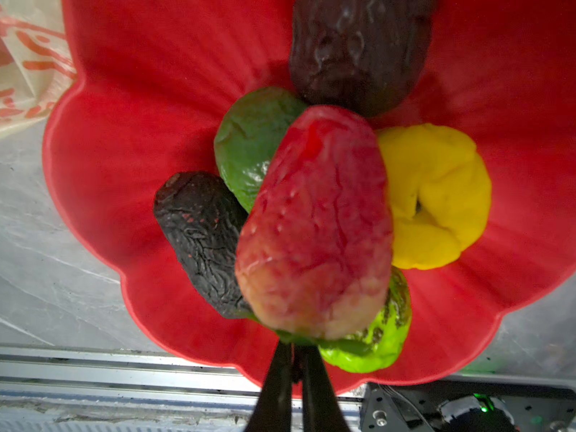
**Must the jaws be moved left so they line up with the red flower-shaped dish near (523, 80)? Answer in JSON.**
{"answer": false}

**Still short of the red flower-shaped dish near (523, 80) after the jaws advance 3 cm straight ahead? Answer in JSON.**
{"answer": true}

